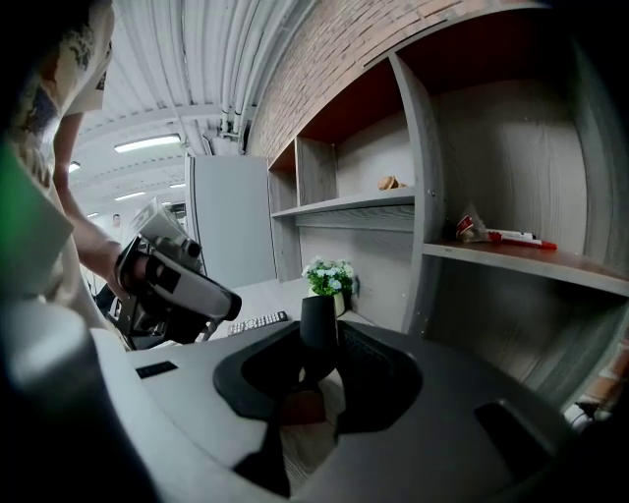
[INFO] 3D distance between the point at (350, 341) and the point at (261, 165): 114.9 centimeters
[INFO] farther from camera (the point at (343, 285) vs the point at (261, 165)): the point at (261, 165)
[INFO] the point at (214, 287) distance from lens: 10.5 centimeters
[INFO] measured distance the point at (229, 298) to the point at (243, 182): 102.2 centimeters
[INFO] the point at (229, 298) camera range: 10.7 centimeters
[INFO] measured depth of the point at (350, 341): 8.9 centimeters
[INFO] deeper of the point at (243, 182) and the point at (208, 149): the point at (208, 149)
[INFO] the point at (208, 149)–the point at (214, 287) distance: 350.4 centimeters
